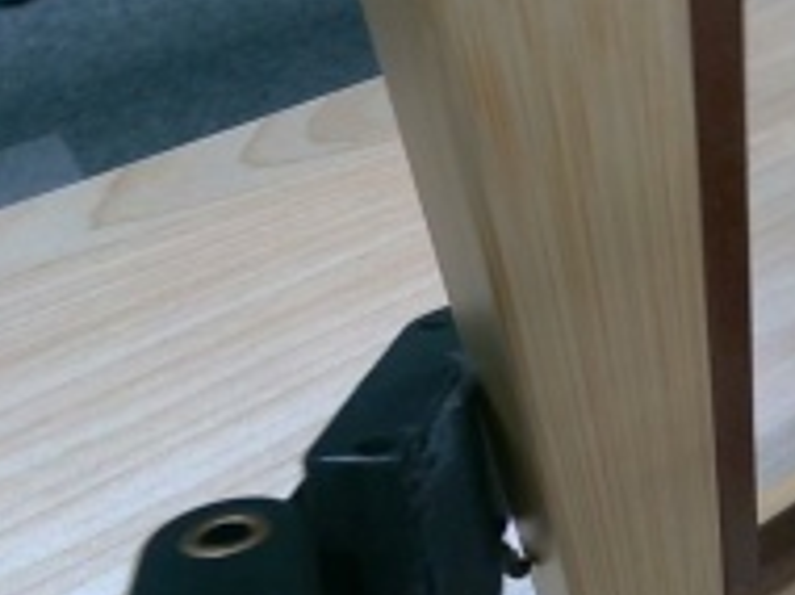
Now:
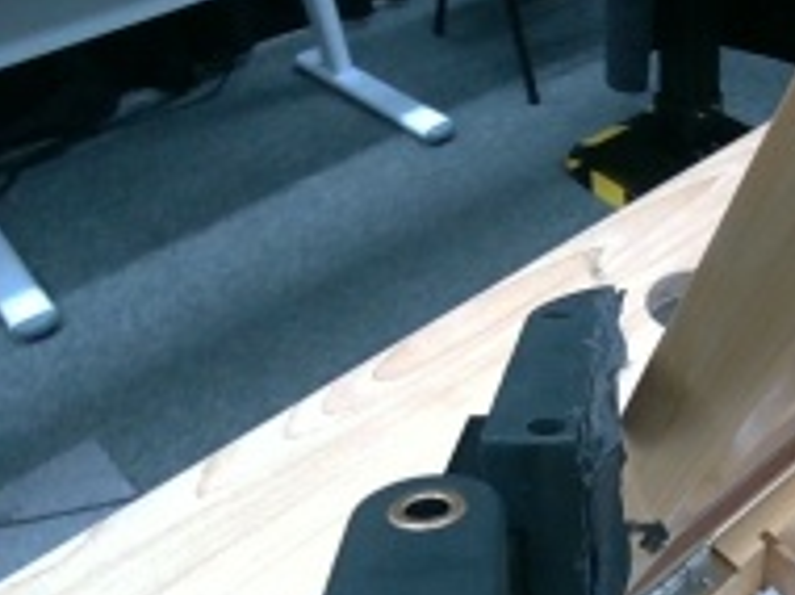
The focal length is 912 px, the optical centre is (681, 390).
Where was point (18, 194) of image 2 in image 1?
out of view
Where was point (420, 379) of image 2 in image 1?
hidden
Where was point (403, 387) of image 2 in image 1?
hidden
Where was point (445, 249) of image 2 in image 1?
out of view
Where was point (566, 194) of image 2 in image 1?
out of view
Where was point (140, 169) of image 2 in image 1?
out of view
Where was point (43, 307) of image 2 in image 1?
out of view
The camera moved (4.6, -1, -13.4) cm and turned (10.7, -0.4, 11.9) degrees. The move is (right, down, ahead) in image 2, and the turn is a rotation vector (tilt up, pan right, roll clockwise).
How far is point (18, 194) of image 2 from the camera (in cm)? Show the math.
Same point in image 1: out of view, so can't triangulate
Estimated depth ≈ 171.0 cm
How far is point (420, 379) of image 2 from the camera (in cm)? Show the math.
Same point in image 1: hidden, so can't triangulate
Estimated depth ≈ 42.1 cm
